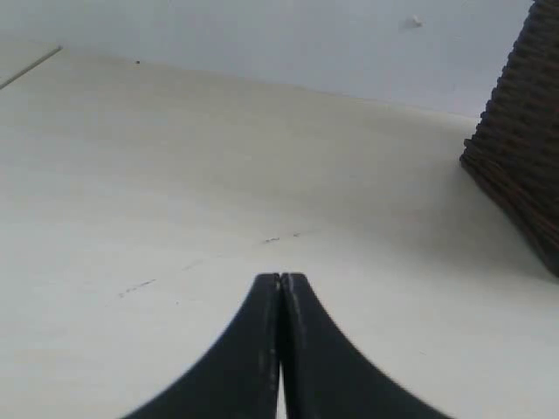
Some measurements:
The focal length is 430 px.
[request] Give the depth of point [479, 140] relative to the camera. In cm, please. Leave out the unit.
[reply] 51.0
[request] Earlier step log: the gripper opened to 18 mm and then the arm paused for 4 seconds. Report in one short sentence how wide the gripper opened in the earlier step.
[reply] The gripper opened to 18 mm.
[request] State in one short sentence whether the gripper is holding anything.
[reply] The gripper isn't holding anything that can be seen.
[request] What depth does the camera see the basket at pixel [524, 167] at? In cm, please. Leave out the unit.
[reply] 46.6
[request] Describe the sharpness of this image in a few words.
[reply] Somewhat soft and slightly blurry.
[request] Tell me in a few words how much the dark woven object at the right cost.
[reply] Can't tell its price from the photo.
